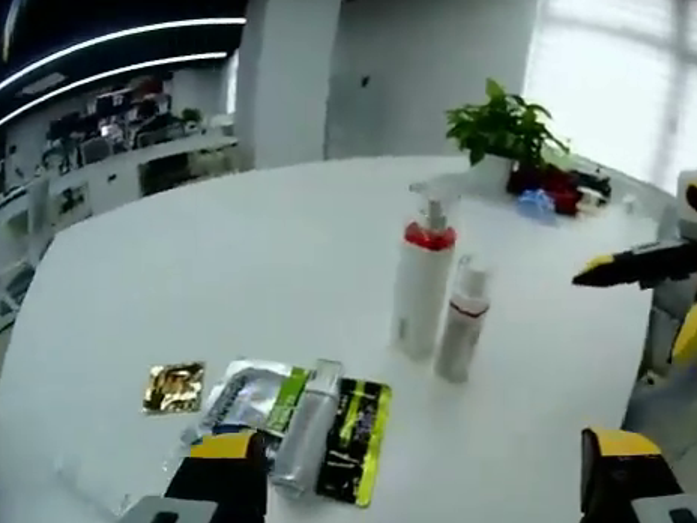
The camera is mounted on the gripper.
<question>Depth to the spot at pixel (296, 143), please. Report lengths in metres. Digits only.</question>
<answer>2.804</answer>
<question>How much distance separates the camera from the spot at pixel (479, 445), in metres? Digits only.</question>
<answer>0.211</answer>
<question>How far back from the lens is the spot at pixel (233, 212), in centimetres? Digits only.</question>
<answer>68.6</answer>
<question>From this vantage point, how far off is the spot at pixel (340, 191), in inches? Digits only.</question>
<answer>32.9</answer>
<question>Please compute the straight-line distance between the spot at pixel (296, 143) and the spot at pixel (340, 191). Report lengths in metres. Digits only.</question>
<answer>2.221</answer>
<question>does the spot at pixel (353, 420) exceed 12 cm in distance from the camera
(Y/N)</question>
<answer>Y</answer>
